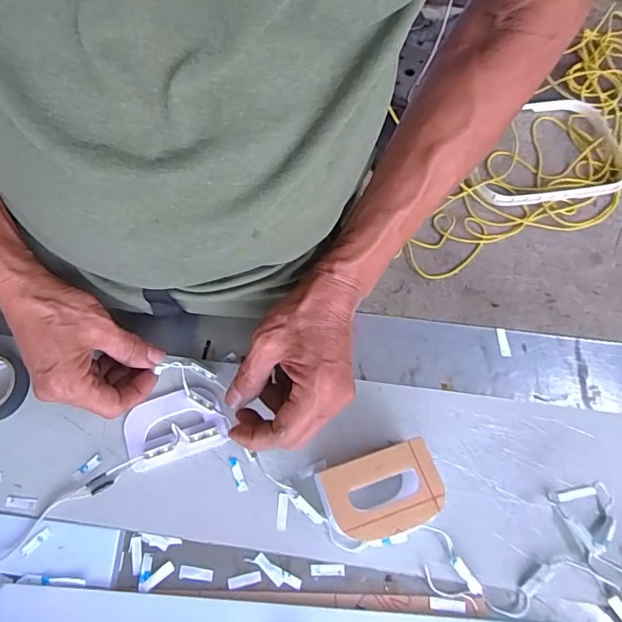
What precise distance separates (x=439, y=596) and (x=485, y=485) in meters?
0.088

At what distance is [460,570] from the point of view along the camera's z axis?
0.390m

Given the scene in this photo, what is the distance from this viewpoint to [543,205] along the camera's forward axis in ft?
4.695

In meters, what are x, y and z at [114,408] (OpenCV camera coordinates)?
(-0.146, 0.070, 0.340)

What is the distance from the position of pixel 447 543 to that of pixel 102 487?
267mm

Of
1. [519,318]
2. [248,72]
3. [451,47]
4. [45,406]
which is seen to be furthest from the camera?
[519,318]

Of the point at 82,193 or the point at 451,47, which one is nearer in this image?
the point at 82,193

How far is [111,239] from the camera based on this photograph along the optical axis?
26.4 centimetres

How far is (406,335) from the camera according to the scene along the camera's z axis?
457mm

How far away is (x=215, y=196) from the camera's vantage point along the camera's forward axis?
25.2cm

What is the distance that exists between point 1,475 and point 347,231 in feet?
1.117

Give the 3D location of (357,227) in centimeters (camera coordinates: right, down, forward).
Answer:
(3.2, -6.4, 36.1)

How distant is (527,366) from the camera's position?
461mm

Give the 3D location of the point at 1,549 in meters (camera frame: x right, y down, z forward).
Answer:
(-0.240, 0.183, 0.353)

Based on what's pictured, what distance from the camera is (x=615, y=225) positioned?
145.1cm

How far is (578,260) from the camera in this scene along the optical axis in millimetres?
1405

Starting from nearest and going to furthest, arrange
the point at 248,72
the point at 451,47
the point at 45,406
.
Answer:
the point at 248,72, the point at 451,47, the point at 45,406

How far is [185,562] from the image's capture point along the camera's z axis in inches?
14.70

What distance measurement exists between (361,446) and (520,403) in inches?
5.56

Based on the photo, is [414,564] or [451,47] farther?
[414,564]

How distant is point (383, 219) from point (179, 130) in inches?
6.81

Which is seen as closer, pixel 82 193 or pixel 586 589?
pixel 82 193

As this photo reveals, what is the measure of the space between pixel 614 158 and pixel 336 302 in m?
1.470
